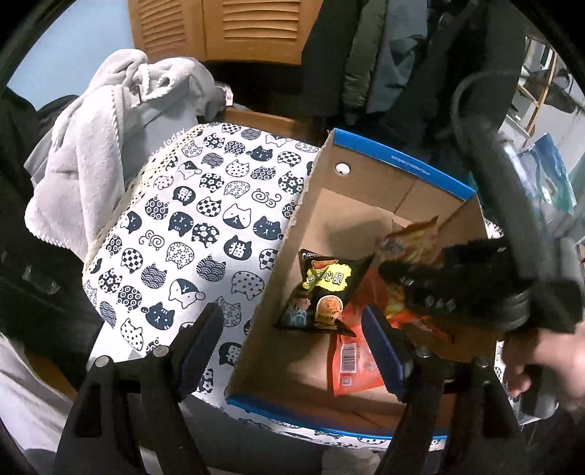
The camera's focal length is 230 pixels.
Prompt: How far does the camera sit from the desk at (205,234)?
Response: 30.2cm

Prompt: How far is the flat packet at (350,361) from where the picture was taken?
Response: 20.5cm

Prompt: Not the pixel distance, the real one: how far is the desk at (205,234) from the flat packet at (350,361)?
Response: 24.8cm

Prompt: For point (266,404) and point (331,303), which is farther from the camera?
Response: point (331,303)

